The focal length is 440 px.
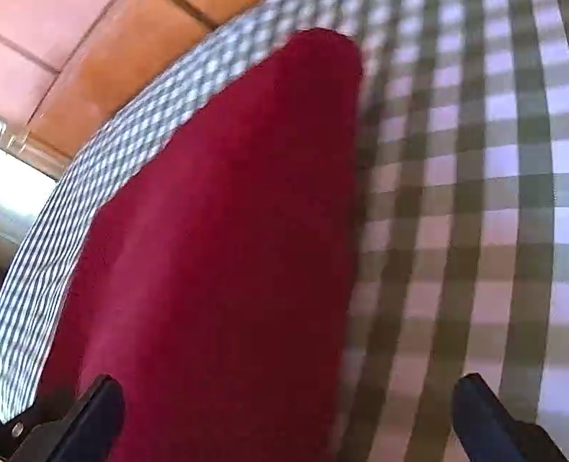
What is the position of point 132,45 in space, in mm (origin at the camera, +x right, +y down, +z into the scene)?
(-258, -320, 680)

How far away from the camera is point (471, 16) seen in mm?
194

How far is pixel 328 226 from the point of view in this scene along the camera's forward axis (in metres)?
0.183

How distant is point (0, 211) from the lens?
3011 millimetres

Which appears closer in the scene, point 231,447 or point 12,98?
point 231,447

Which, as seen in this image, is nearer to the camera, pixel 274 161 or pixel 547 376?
pixel 547 376

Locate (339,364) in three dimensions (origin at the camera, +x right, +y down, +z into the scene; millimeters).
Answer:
(21, 52, 166)

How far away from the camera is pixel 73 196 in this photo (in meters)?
0.627

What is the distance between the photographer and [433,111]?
0.625ft

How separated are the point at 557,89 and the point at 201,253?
0.513ft

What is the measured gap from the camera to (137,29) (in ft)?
2.107

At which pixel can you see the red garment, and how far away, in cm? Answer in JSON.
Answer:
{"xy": [214, 299], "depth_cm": 16.0}

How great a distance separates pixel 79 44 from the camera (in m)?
0.688

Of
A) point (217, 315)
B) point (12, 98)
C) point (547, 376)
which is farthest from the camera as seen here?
point (12, 98)

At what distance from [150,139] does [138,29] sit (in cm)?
31.9

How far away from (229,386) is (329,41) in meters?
0.177

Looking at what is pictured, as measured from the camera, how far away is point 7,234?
310.2 centimetres

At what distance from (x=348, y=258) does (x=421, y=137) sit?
64mm
